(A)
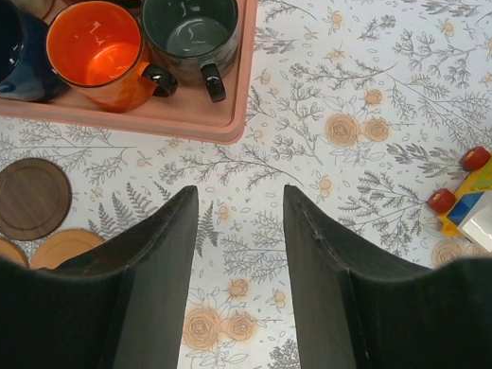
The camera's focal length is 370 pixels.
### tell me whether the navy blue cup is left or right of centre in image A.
left

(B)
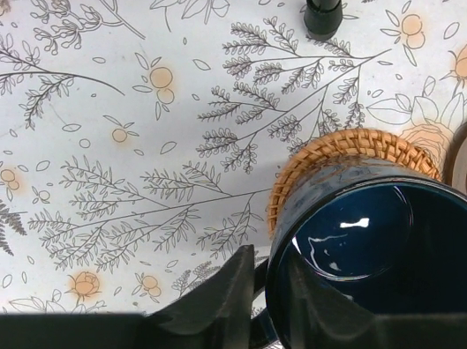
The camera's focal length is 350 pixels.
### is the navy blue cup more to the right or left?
right

